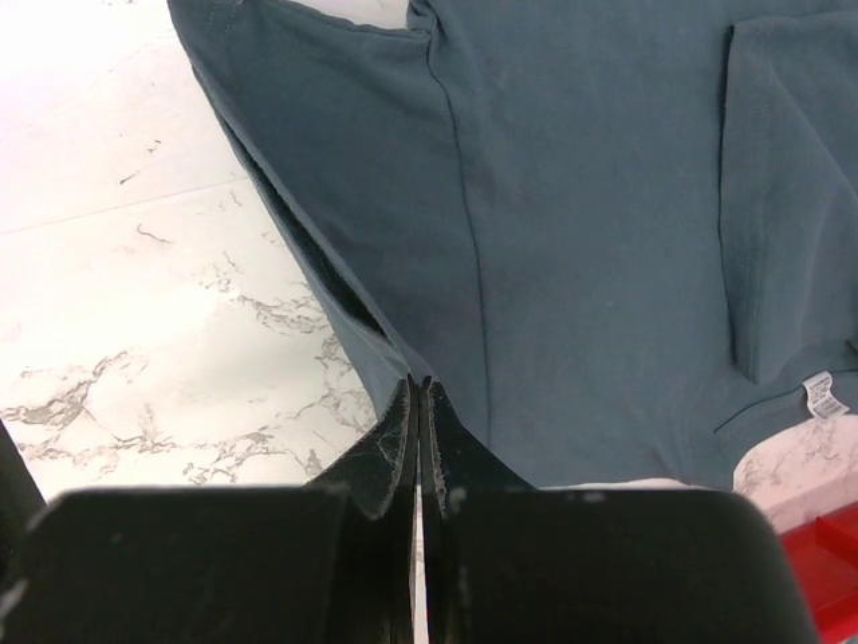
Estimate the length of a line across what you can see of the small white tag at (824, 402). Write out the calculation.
True size: about 3.0 cm
Opposite edges: (812, 378), (833, 418)
Size in the image = sqrt((833 - 812)^2 + (418 - 378)^2) = 45 px
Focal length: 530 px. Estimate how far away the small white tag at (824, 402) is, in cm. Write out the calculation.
Depth = focal length * true size / size in the image = 530 * 3.0 / 45 = 35.3 cm
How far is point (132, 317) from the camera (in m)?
0.21
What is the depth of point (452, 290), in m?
0.25
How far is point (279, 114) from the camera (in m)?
0.21
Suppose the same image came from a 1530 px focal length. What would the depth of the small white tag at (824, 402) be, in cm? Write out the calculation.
Depth = focal length * true size / size in the image = 1530 * 3.0 / 45 = 102.0 cm
